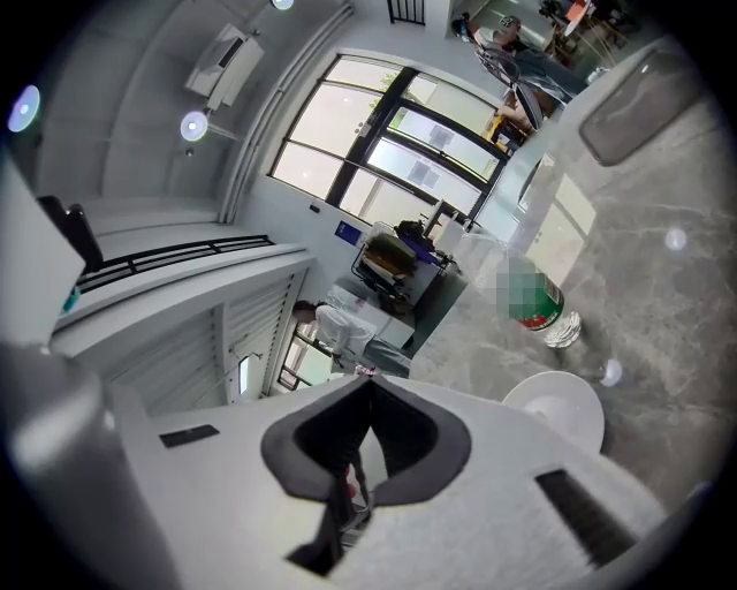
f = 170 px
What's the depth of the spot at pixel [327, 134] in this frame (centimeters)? About 297.6 centimeters.
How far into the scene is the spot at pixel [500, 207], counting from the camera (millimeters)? About 2126 millimeters.
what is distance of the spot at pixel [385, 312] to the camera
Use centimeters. About 297.1 centimeters.
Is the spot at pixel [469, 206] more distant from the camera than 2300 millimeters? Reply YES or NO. YES.
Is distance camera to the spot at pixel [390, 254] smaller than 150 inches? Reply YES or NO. YES.
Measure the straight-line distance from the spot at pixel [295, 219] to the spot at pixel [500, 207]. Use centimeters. About 375.7 centimeters.
